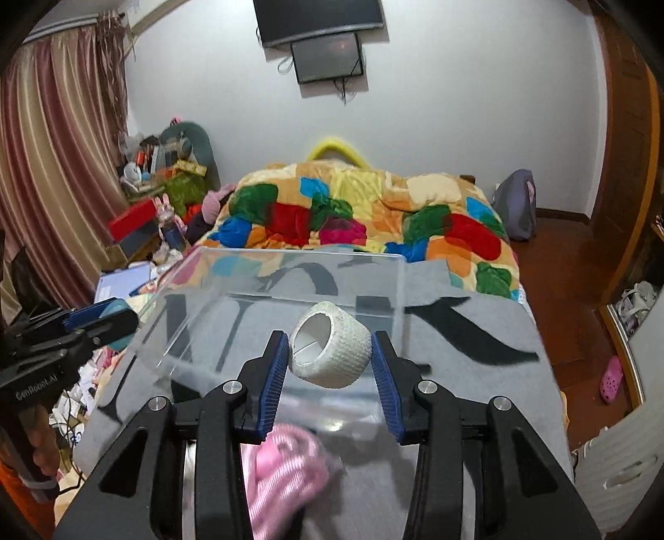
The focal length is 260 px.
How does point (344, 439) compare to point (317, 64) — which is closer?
point (344, 439)

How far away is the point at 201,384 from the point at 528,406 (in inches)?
11.79

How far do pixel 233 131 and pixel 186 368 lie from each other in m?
1.80

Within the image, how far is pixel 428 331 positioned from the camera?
253mm

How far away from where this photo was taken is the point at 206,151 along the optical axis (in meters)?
1.51

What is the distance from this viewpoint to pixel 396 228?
72.6 centimetres

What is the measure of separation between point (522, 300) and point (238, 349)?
0.61 m

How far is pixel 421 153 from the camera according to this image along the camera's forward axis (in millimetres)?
1435

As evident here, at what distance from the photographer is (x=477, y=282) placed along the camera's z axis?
48.3 cm

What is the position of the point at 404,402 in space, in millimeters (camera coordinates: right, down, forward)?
(25, 40, 72)

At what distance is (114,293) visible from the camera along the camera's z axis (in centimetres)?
69.4

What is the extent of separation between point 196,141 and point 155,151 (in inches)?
12.79

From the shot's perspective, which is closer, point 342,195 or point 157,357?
point 157,357

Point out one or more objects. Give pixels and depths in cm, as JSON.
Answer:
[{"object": "patchwork quilt", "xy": [374, 216], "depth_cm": 77.0}, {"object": "white gauze roll", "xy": [331, 350], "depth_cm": 10.7}]

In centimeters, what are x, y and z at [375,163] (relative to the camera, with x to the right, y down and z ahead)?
(32.9, -73.6, 155.1)

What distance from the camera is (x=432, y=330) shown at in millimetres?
252

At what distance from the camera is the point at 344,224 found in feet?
2.42

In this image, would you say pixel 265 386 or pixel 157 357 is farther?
pixel 157 357
